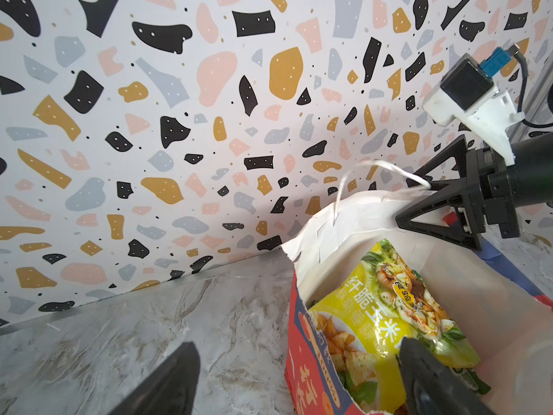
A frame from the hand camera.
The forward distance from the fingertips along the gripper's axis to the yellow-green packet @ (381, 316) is 10.4 centimetres.
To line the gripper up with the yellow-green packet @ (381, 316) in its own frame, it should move 7.7 centimetres right and 9.8 centimetres down.
